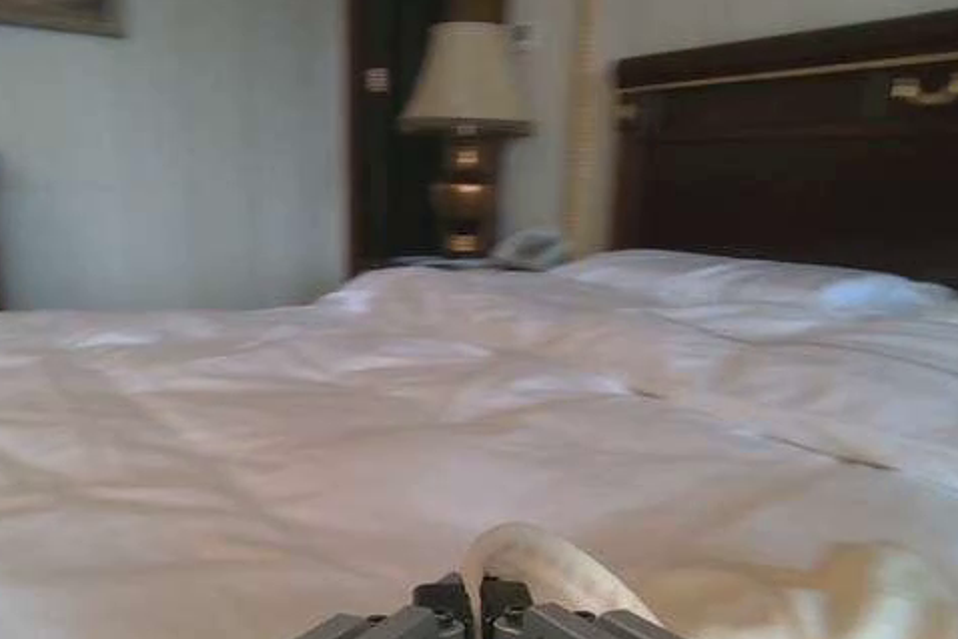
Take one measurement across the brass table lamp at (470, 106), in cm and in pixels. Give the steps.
Physical size ≈ 60.1 cm
Opposite edges: (436, 210), (498, 24)
Apparent size = √((498 - 436)² + (210 - 24)²) = 196 px
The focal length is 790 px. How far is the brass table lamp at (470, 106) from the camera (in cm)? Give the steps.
Distance from the camera = focal length · physical size / apparent size = 790 · 60.1 / 196 = 242.2 cm
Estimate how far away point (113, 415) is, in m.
0.849
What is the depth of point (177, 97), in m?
3.304
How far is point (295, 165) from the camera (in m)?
3.659
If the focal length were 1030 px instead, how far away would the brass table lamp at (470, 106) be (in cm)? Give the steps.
Distance from the camera = focal length · physical size / apparent size = 1030 · 60.1 / 196 = 315.8 cm
